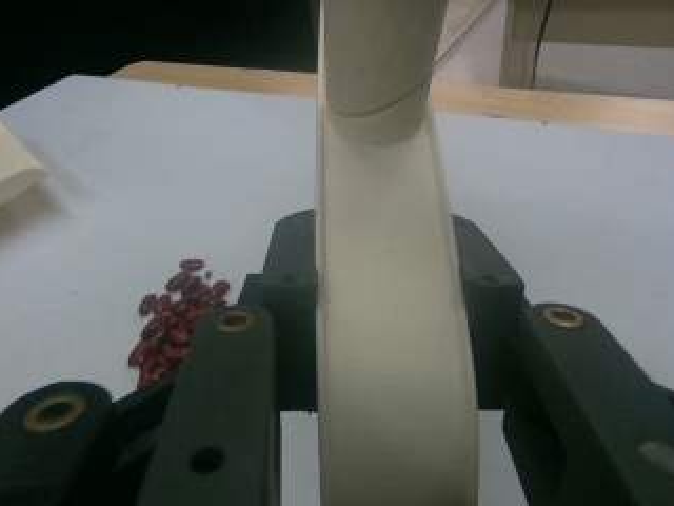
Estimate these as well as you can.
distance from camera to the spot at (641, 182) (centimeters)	29.7
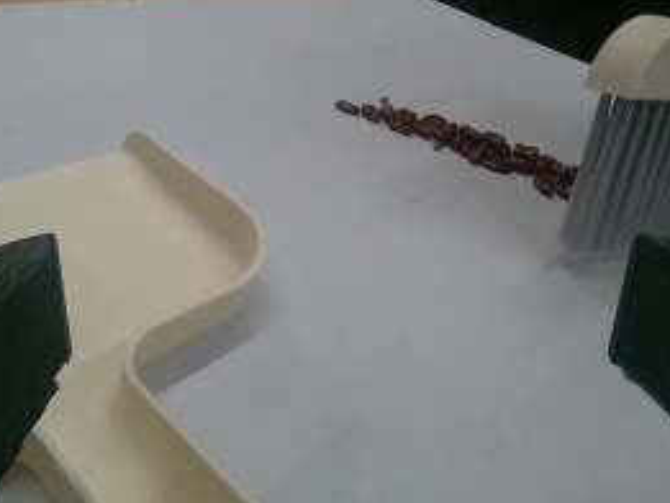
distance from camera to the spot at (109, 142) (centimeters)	24.4
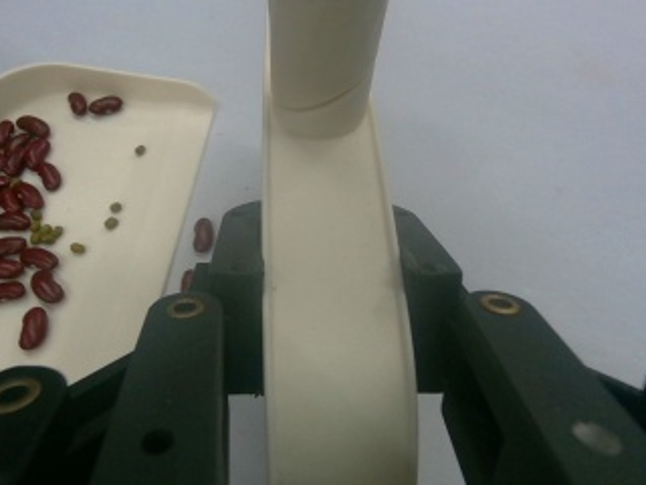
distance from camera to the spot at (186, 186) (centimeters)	19.6
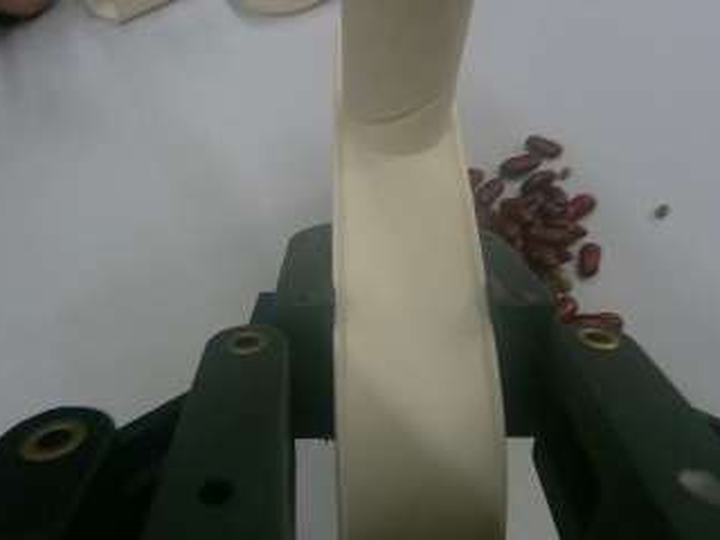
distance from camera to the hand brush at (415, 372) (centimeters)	7.6
